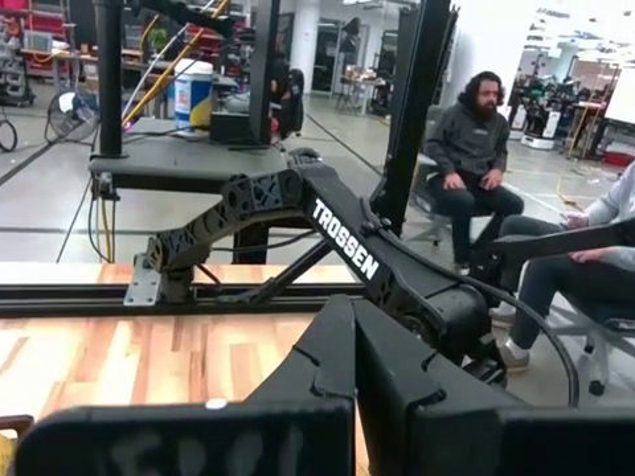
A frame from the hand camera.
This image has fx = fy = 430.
Q1. Can you tell if the spot at pixel (21, 224) is more than 6 meters away from the camera?
a: Yes b: No
A1. b

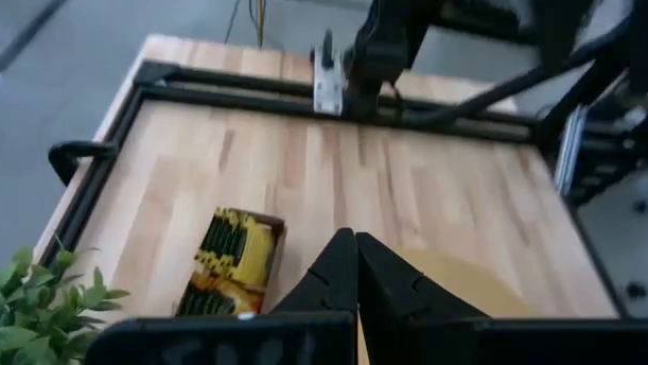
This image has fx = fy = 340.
Q2. Can you tell if the spot at pixel (93, 169) is more than 0.33 meters away from the camera?
a: Yes b: No
A2. a

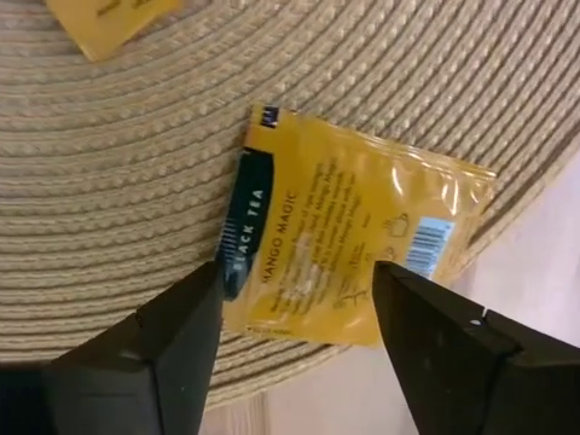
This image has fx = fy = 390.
Q3. Can you tell if the spot at pixel (273, 346) is more than 0.23 meters away from the camera?
a: Yes b: No
A3. b

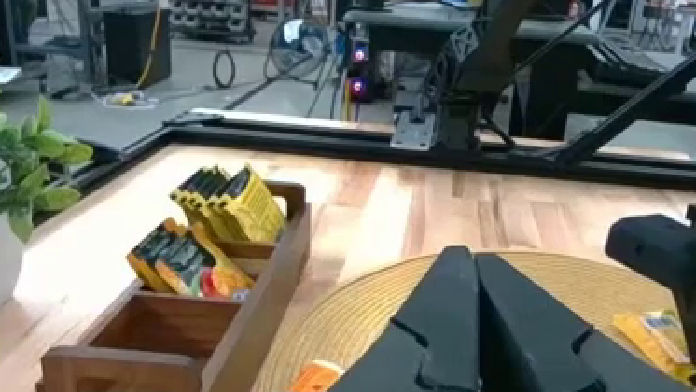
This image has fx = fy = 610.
Q4. Can you tell if the spot at pixel (84, 109) is more than 5 meters away from the camera?
a: No b: Yes
A4. a

